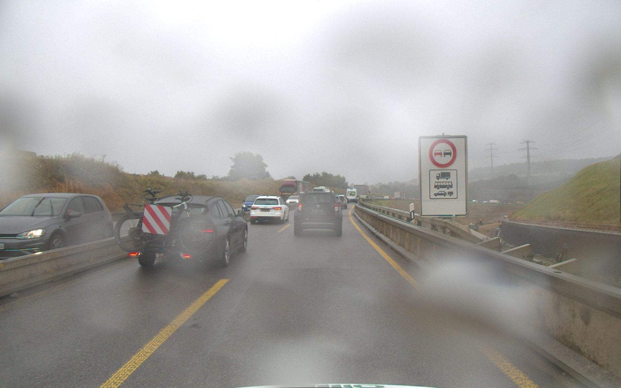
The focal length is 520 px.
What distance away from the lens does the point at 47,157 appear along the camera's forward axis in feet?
131

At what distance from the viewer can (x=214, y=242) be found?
922 centimetres

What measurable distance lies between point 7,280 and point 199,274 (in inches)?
114

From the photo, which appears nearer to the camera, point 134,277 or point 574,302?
point 574,302

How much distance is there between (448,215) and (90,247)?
28.3 feet

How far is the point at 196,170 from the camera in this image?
9.23 meters

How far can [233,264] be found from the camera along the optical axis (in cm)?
919

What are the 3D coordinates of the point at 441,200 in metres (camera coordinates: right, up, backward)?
(3.24, -0.23, -13.44)

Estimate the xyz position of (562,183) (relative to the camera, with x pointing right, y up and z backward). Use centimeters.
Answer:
(603, 18, -1277)

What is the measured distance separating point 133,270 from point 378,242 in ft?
22.0

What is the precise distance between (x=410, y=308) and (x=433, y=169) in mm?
3437

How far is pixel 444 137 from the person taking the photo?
13506 millimetres

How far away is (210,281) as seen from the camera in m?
9.31

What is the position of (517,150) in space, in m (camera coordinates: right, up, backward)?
(5.07, 0.96, -13.10)

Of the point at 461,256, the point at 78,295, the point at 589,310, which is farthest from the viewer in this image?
the point at 78,295

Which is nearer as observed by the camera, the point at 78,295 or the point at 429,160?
the point at 78,295

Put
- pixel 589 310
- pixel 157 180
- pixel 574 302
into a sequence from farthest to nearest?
pixel 157 180 → pixel 574 302 → pixel 589 310

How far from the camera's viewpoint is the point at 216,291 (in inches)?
358

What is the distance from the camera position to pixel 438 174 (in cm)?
1345

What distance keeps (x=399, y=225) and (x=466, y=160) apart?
2.35 m

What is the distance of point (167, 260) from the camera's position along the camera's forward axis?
355 inches

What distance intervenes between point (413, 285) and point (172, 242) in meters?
6.79

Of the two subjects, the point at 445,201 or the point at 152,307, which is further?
the point at 445,201
